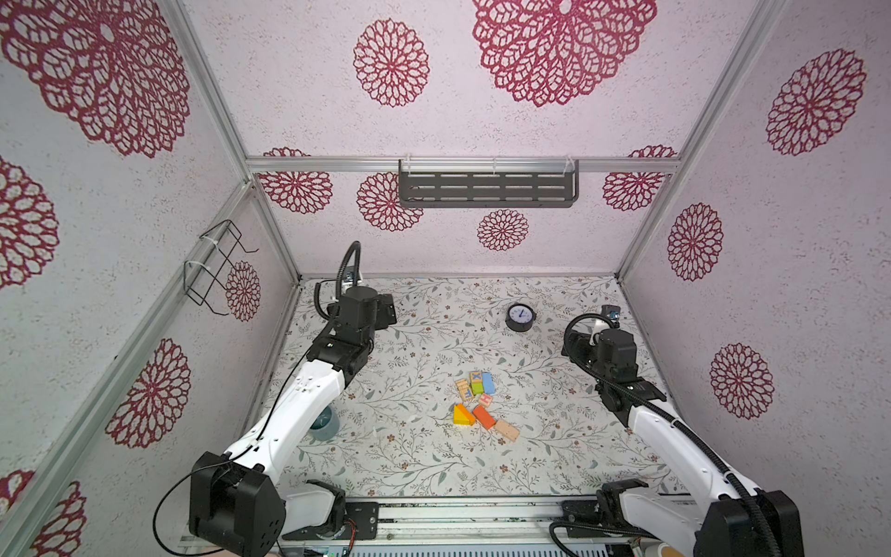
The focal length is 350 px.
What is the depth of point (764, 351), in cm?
73.9
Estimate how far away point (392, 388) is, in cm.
96.7
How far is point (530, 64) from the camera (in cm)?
78.7
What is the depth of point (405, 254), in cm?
121.7
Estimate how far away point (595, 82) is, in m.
0.816
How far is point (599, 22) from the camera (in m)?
0.730
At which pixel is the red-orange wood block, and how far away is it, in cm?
(481, 414), 91.4 cm
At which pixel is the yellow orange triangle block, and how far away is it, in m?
(461, 417), 0.885 m
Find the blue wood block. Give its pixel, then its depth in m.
(489, 386), 0.955 m
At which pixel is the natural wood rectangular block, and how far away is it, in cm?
(503, 427), 88.6 cm
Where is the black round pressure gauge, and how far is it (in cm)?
(519, 317), 108.6 cm
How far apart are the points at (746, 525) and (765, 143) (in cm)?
75.4
